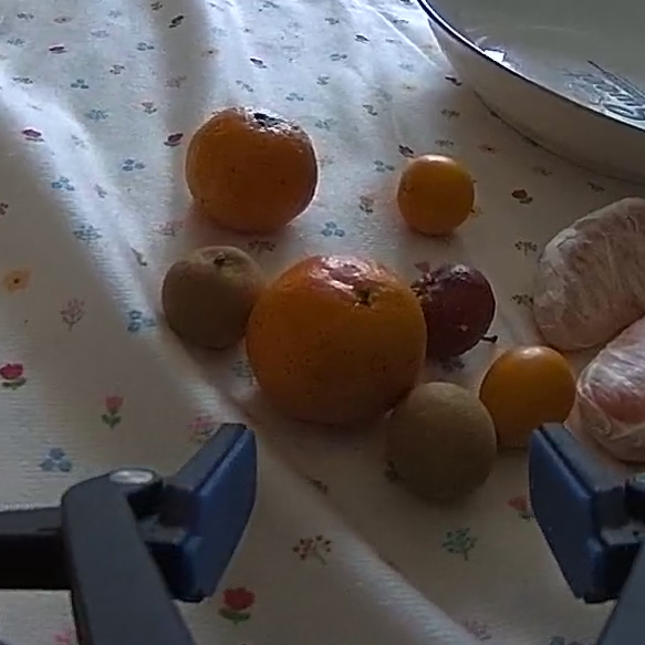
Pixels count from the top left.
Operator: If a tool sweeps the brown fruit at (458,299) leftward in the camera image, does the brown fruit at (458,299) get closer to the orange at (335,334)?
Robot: yes
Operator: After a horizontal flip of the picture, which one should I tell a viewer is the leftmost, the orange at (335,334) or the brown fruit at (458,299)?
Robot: the brown fruit
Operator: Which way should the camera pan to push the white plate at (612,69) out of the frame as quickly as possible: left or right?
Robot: left
